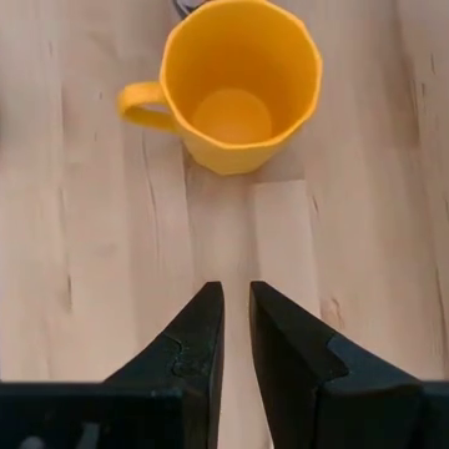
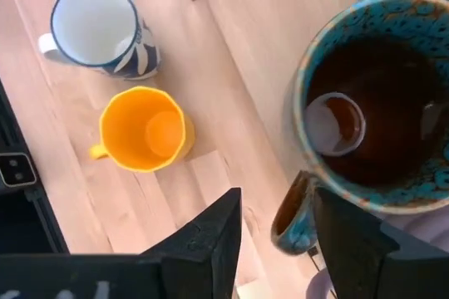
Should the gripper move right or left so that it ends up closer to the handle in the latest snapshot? left
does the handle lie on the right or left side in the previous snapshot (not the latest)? left
